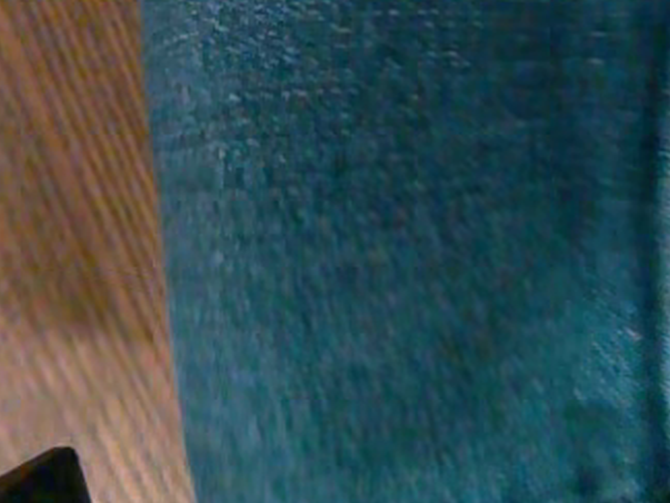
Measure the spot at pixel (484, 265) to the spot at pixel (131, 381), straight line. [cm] 7.1 cm
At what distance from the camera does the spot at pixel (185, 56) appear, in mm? 80 mm
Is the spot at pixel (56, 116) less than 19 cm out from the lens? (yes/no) yes
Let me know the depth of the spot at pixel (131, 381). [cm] 12.6 cm
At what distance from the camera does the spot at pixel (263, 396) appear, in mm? 83 mm
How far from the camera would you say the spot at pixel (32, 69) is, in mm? 117 mm
